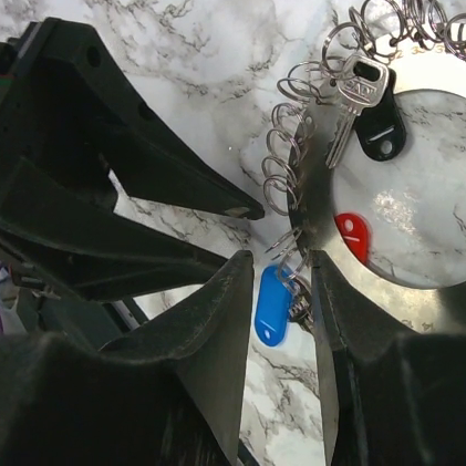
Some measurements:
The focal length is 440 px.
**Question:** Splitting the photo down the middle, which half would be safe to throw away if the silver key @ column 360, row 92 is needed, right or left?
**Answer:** left

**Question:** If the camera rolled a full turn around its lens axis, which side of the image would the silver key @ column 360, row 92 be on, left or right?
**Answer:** right

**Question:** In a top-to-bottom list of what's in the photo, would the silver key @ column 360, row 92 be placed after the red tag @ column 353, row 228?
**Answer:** no

